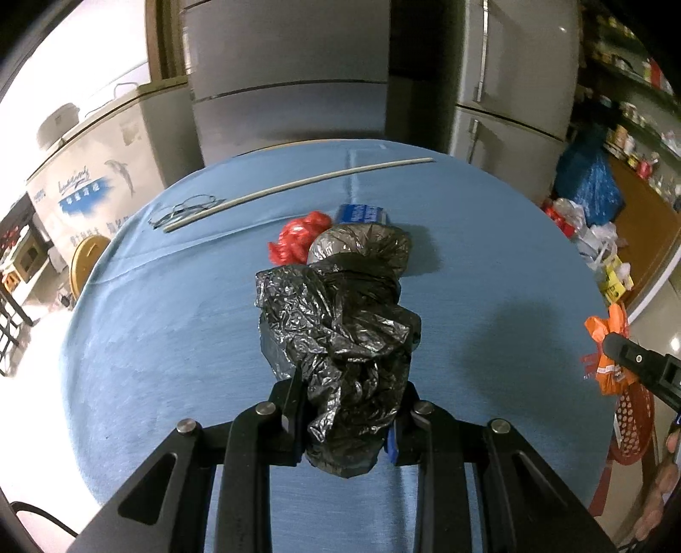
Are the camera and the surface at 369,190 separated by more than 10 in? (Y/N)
Y

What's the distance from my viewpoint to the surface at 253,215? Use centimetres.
Maybe 36.9 cm.

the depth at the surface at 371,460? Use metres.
Depth: 0.081 m.

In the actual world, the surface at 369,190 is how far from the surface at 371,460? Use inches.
I get 15.7 in.

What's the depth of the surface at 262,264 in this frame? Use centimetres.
29.6 cm, roughly.

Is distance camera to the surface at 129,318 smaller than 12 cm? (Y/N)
N

